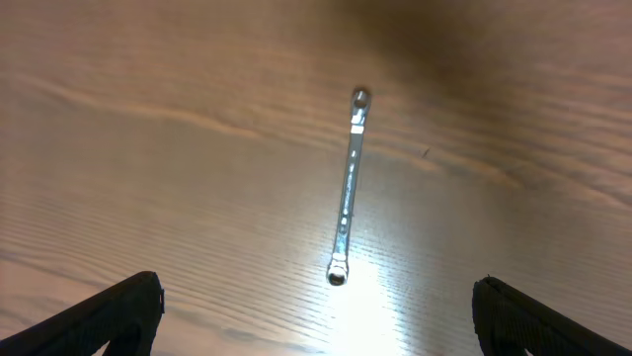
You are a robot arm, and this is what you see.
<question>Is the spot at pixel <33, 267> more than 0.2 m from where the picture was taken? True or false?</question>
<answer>true</answer>
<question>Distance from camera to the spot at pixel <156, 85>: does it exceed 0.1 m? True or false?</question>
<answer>true</answer>
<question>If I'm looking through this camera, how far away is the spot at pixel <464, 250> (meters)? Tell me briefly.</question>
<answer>Close to 0.269 m.</answer>
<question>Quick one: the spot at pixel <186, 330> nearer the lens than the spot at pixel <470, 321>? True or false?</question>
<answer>false</answer>
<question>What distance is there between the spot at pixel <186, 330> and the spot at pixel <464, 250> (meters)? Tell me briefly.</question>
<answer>About 0.280 m, straight-line.</answer>
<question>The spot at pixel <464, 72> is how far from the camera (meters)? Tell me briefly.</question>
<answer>Around 0.255 m.</answer>
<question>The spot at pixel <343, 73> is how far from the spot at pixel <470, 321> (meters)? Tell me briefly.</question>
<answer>0.239 m or so.</answer>
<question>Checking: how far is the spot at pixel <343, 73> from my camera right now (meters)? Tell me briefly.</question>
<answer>0.271 m or so.</answer>
